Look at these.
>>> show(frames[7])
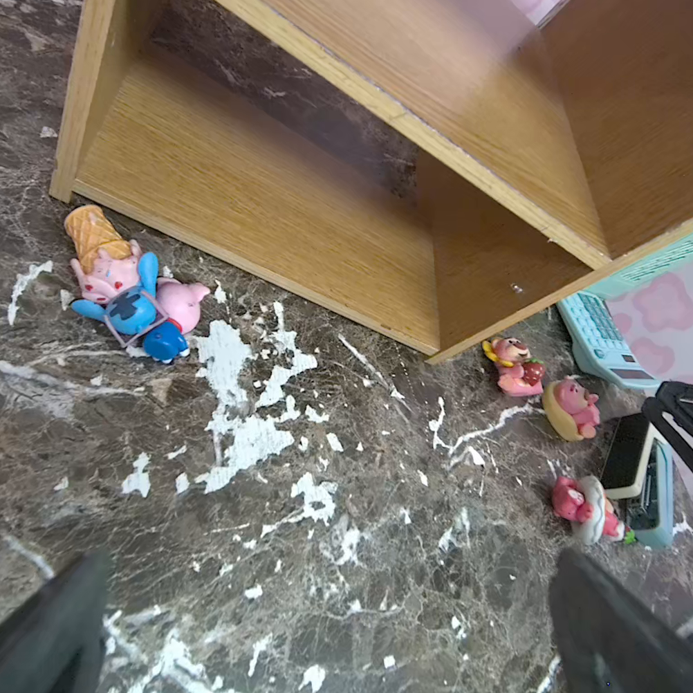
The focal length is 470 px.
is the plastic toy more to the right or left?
right
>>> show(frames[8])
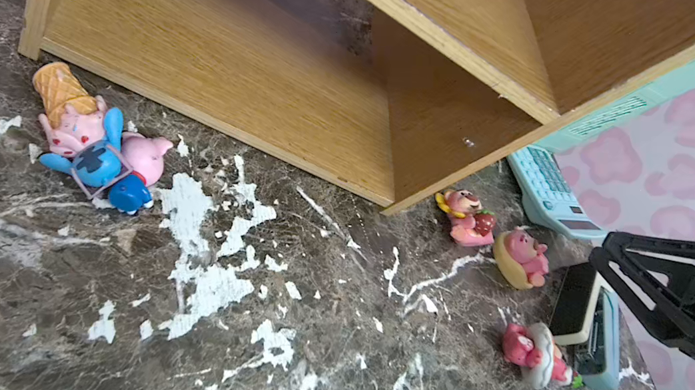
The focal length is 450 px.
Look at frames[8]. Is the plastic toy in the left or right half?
right
